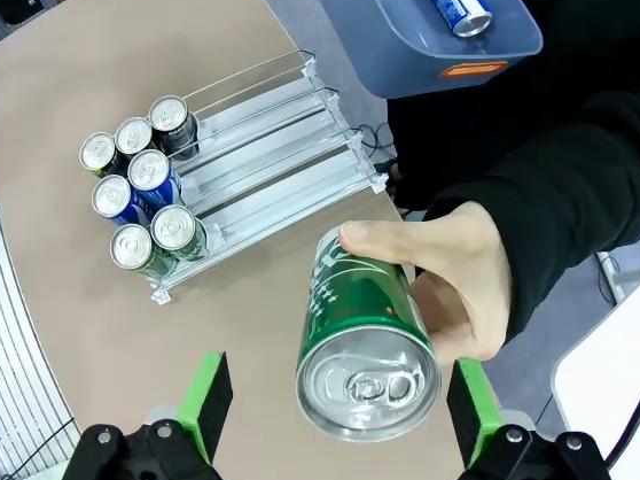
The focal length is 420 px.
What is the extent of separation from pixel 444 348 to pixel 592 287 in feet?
6.052

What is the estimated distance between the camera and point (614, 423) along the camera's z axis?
1.968 ft

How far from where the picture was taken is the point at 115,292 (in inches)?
21.99

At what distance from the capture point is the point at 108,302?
55.5 centimetres

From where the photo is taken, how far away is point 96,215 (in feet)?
1.896

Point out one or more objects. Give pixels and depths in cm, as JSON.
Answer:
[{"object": "green can", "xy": [363, 345], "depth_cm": 14.9}]

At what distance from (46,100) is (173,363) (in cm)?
52.0

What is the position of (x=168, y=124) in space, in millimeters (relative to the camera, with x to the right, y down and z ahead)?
(-194, -147, 490)

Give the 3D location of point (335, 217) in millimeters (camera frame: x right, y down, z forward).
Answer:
(23, -33, 613)

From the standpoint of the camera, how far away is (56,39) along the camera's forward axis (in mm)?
629

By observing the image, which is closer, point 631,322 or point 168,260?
point 168,260

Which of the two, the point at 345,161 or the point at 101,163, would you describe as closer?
the point at 101,163

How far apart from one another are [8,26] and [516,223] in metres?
2.134

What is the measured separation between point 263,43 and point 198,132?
0.668 feet

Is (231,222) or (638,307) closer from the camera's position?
(231,222)

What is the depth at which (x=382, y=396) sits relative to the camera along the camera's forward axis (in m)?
0.153

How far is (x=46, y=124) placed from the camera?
596mm

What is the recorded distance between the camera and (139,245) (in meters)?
0.438
